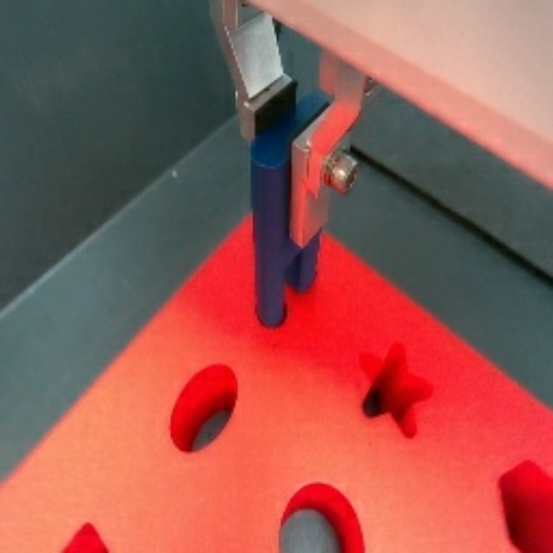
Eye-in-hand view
Which is closer to the camera if you compare pixel (456, 260) and pixel (439, 346)?
Pixel (439, 346)
Am I right that pixel (24, 206) is closer to the camera than pixel (225, 89), or not? Reply YES or NO.
YES
How far into the scene is pixel (398, 139), counting from the camera?
Approx. 11.8 in
